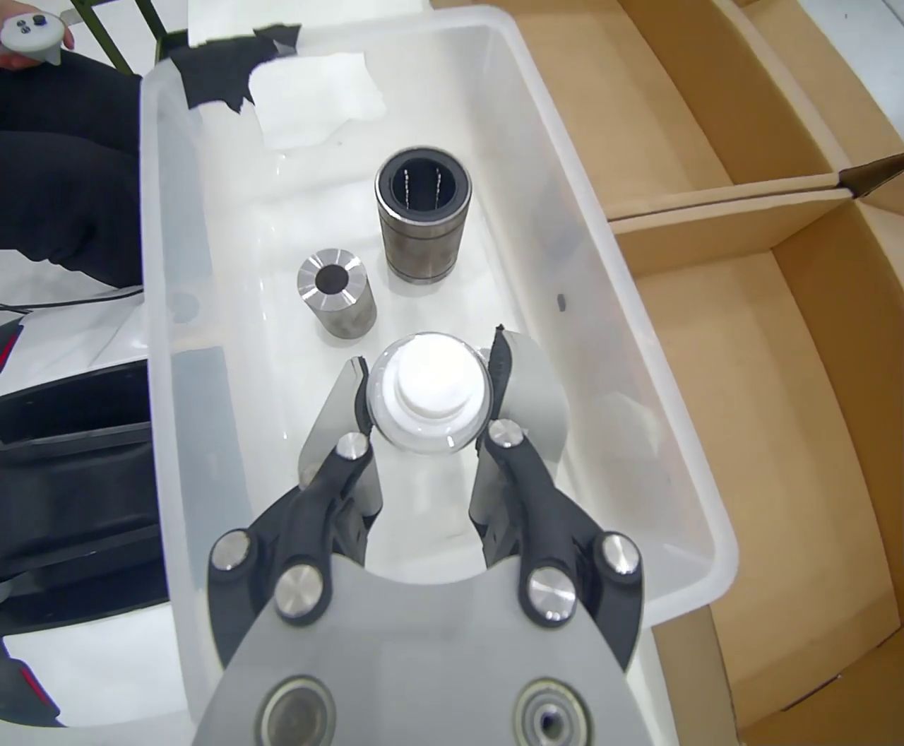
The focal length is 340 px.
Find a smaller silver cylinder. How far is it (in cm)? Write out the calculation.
Position in the image: (334, 286)
Opposite edges: (313, 312), (366, 274)
Apparent size = √((366 − 313)² + (312 − 274)²) = 65 px
Real size ≈ 3.5 cm
Depth = focal length × real size ÷ apparent size = 340 × 3.5 ÷ 65 = 18.3 cm
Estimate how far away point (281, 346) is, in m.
0.225
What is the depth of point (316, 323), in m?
0.229
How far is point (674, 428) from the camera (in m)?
0.124
